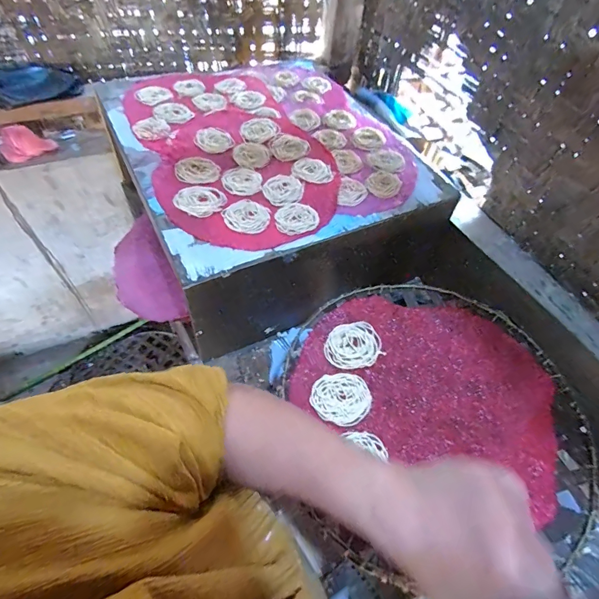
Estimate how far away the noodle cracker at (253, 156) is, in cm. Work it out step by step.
Edges: (232, 156), (271, 156)
Physical size ≈ 7.3 cm
Apparent size = 271 − 232 = 39 px
Focal length ≈ 370 px
Distance = focal length × physical size / apparent size = 370 × 7.3 / 39 = 69.3 cm
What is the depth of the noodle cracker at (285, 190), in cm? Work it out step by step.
Edges: (261, 190), (303, 190)
Physical size ≈ 7.2 cm
Apparent size = 303 − 261 = 42 px
Distance = focal length × physical size / apparent size = 370 × 7.2 / 42 = 63.4 cm
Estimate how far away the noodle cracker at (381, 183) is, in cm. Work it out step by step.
Edges: (364, 183), (402, 183)
Physical size ≈ 6.9 cm
Apparent size = 402 − 364 = 38 px
Distance = focal length × physical size / apparent size = 370 × 6.9 / 38 = 67.2 cm
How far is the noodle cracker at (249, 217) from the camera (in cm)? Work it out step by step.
Edges: (222, 216), (270, 216)
Physical size ≈ 7.9 cm
Apparent size = 270 − 222 = 48 px
Distance = focal length × physical size / apparent size = 370 × 7.9 / 48 = 60.9 cm
